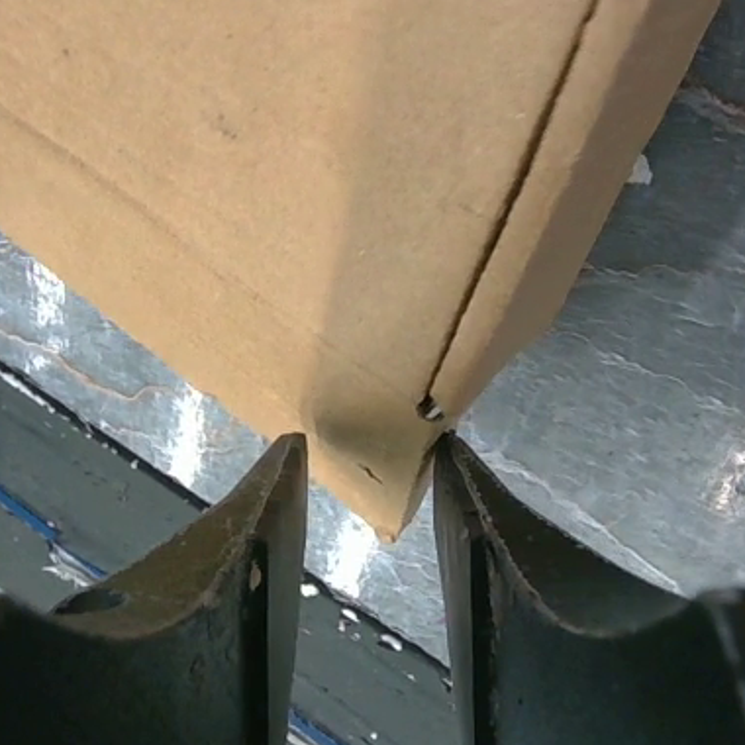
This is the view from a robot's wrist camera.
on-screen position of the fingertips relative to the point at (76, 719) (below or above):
above
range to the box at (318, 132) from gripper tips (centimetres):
6.2
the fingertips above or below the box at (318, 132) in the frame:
below
